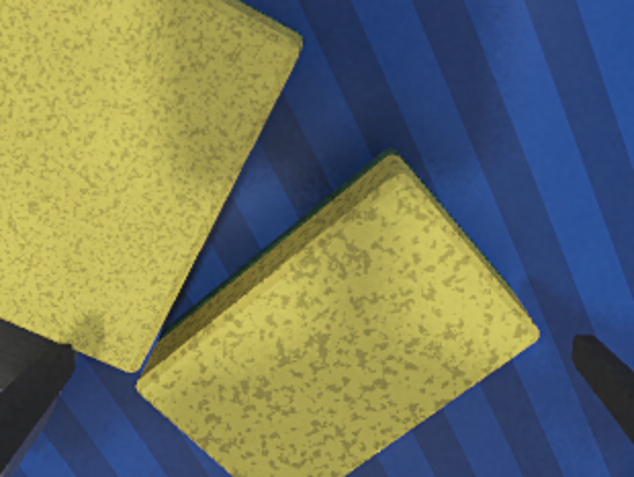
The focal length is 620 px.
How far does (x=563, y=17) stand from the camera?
151 millimetres

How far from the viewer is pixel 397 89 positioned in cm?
15.8

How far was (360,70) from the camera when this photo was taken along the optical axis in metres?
0.16

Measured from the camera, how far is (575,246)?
17.4cm

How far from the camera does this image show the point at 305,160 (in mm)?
166

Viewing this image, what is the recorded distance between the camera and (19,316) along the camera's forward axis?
5.75 inches

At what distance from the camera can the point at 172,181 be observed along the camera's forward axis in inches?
5.26
